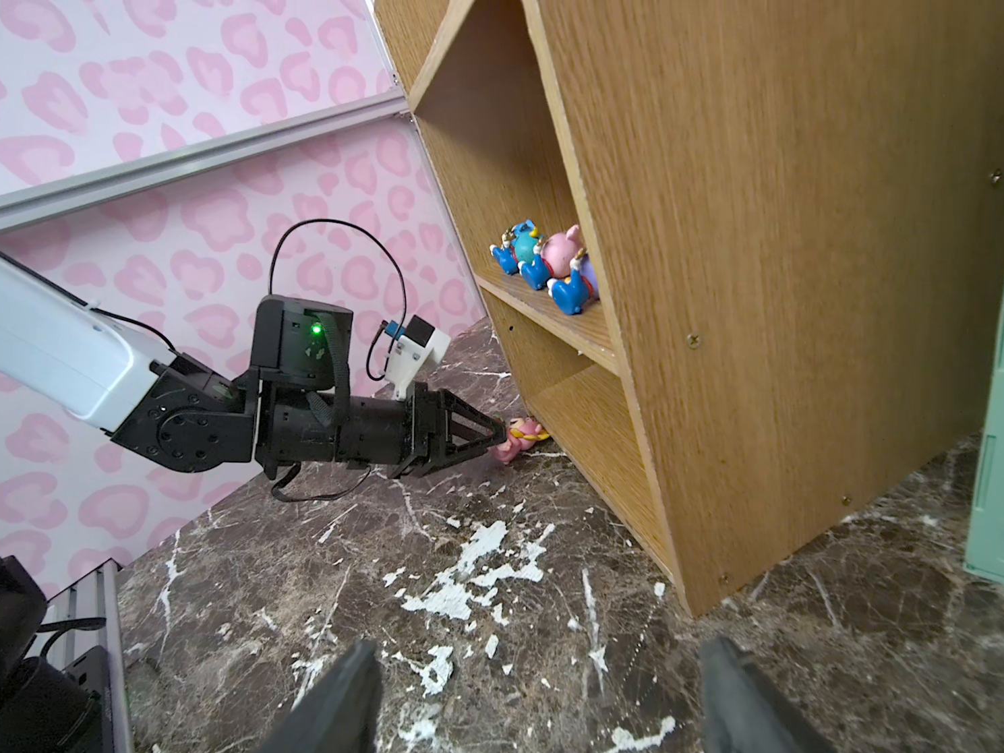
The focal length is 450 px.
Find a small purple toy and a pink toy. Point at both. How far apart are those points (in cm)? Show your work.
Small purple toy: pixel (572, 290), depth ≈ 25.5 cm
Pink toy: pixel (526, 431), depth ≈ 48.9 cm
Difference in the image plane ≈ 9.1 cm
Depth difference = 48.9 - 25.5 = 23.4 cm
Straight-line distance = √(difference in the image plane² + depth difference²) = √(9.1² + 23.4²) = 25.1 cm
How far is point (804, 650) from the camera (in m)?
0.247
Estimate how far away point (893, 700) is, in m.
0.217
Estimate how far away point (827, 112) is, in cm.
19.1
